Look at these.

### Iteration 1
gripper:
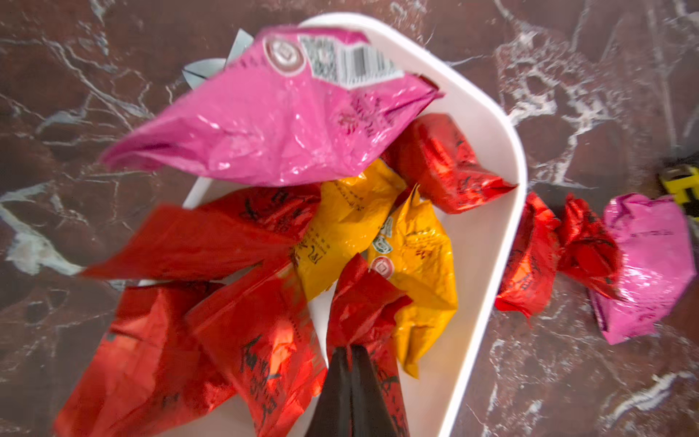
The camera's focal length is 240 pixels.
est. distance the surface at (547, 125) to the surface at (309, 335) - 28.6 cm.
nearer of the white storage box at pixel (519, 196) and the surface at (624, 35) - The white storage box at pixel (519, 196).
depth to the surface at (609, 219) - 21.4 cm.

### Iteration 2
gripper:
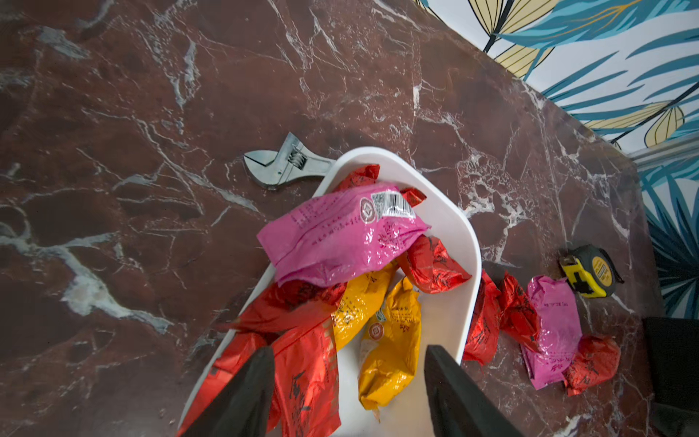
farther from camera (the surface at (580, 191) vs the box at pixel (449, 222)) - The surface at (580, 191).
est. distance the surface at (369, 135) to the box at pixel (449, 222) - 13.0 cm.
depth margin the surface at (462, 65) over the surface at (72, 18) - 19.8 cm.
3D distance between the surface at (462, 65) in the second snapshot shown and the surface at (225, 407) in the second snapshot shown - 48.1 cm.

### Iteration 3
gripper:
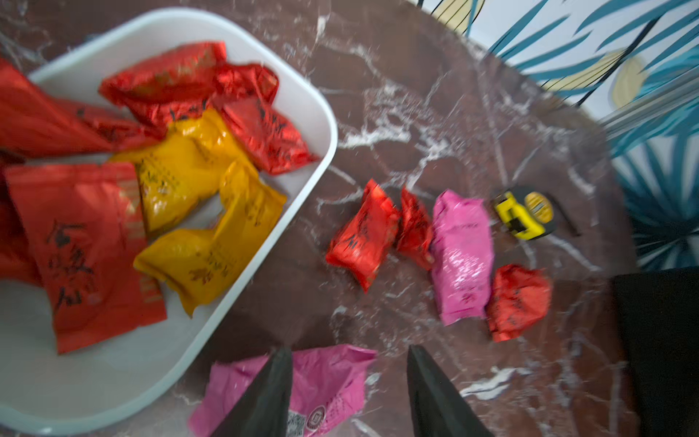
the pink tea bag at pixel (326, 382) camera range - 16.7 cm.
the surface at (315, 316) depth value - 22.1 cm.

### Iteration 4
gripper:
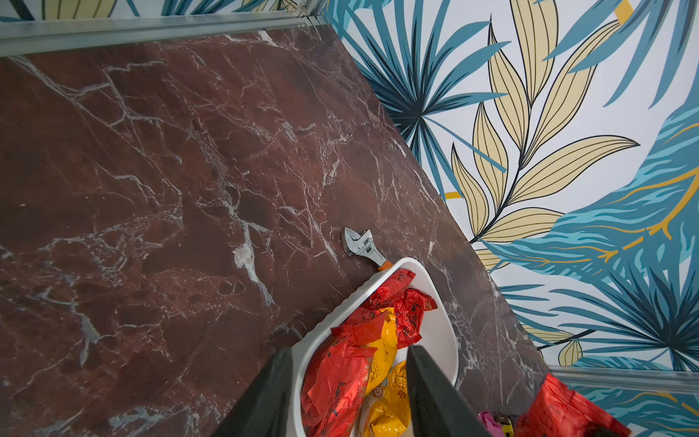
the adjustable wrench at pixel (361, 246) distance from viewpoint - 35.4 cm.
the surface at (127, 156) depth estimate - 21.5 cm.
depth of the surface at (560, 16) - 39.6 cm.
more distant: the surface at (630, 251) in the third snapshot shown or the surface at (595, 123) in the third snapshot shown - The surface at (595, 123) in the third snapshot shown.
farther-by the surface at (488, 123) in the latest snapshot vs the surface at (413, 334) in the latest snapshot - 16.8 cm.

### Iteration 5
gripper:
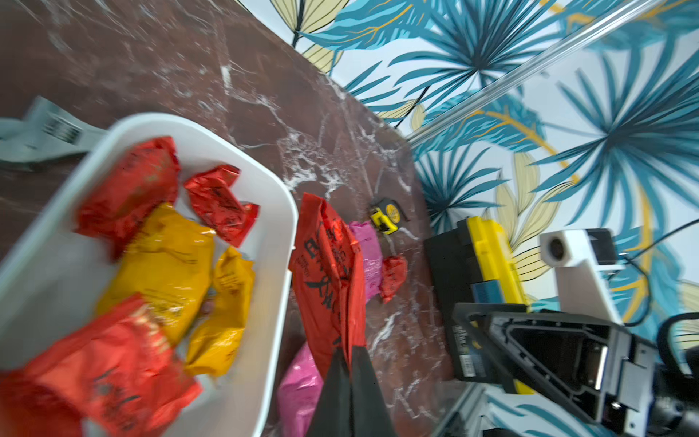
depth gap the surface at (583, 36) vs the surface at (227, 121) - 31.0 cm.
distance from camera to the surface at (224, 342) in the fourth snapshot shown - 21.9 cm.
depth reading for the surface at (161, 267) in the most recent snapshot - 19.0 cm.
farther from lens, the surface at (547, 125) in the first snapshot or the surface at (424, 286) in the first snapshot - The surface at (547, 125) in the first snapshot.
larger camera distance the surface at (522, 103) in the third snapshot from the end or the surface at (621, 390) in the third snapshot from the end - The surface at (522, 103) in the third snapshot from the end.
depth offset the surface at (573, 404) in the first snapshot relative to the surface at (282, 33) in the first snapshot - 13.5 cm.
